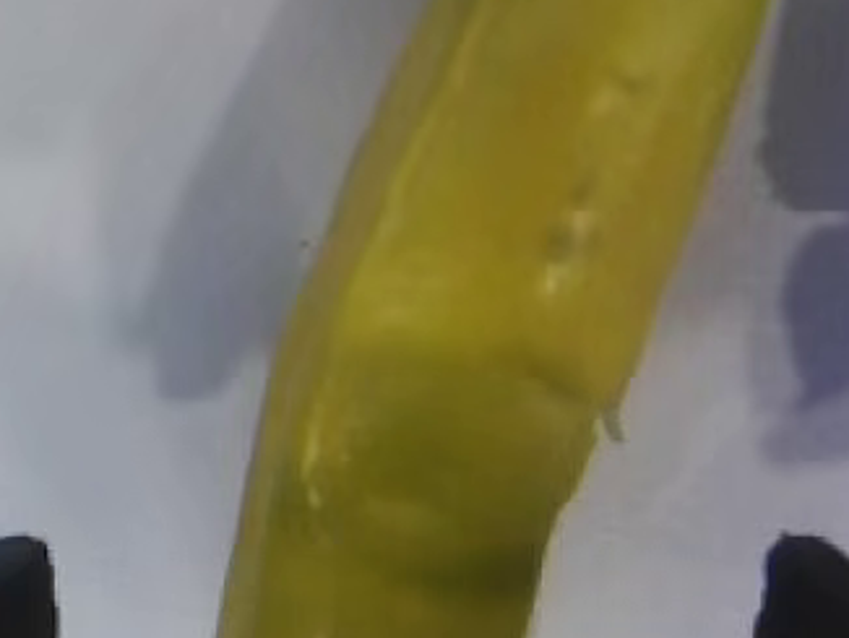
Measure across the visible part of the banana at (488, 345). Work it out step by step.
True span ≈ 3.3 cm
Endpoints: (304, 294), (625, 383)
Apparent span = sqrt((625 - 304)^2 + (383 - 294)^2) = 333 px
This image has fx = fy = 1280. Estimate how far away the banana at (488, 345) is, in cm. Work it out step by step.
Distance = focal length * true span / apparent span = 1280 * 3.3 / 333 = 12.7 cm
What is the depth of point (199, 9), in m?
0.153
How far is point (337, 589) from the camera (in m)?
0.123
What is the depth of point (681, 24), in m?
0.120
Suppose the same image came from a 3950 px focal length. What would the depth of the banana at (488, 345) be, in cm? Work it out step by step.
Distance = focal length * true span / apparent span = 3950 * 3.3 / 333 = 39.1 cm
